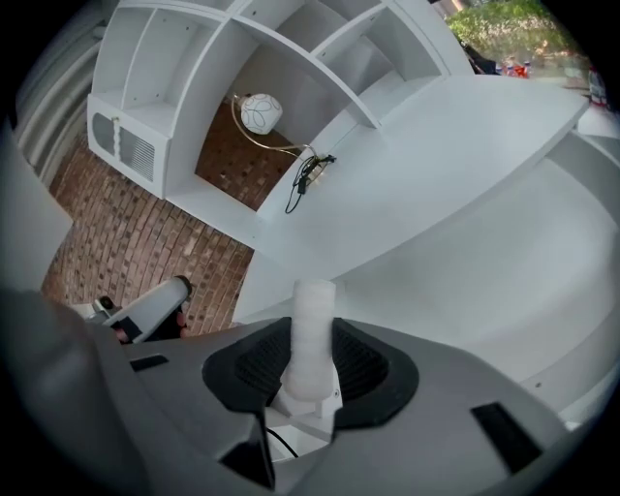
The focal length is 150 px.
<question>How much more distant than the surface at [294, 369] is the surface at [369, 206]?</question>
<answer>Roughly 11.6 cm</answer>
<question>Let me know the depth of the point at [312, 338].</question>
<answer>Roughly 10.1 cm</answer>
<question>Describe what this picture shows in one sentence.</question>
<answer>A fisheye view from a gripper holding a white cylinder, with a white desk and shelving unit, a small lamp and a brick-patterned floor beyond it.</answer>
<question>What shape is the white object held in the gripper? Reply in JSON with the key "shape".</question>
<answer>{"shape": "cylinder"}</answer>
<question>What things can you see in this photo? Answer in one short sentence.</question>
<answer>A white desk with shelves, a lamp with a patterned white shade, a black cord, a brick-patterned floor, a white cylinder and a grey and black gripper.</answer>
<question>Is it the surface at [396, 312] or the surface at [421, 149] that's closer to the camera?</question>
<answer>The surface at [421, 149]</answer>
